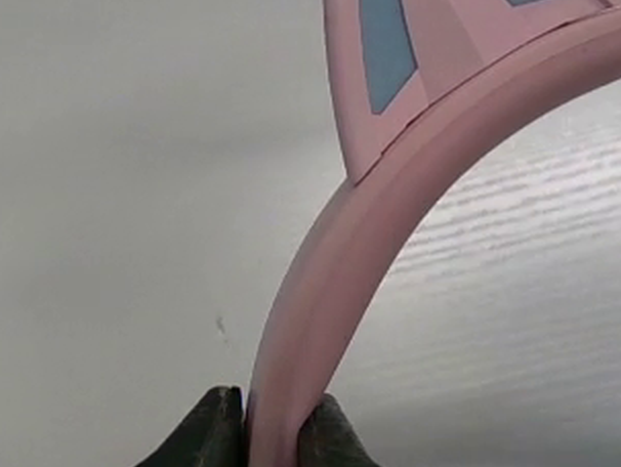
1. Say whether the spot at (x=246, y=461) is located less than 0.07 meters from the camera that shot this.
no
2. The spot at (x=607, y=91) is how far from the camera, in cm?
I'd say 31 centimeters.
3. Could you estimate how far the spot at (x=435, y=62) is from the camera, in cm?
Depth: 12 centimeters.
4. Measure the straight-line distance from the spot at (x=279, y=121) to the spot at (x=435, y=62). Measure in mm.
Best guess: 189 millimeters.
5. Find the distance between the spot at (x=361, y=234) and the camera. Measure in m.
It's 0.12 meters away.
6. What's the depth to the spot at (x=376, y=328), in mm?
I'd estimate 283 millimeters.
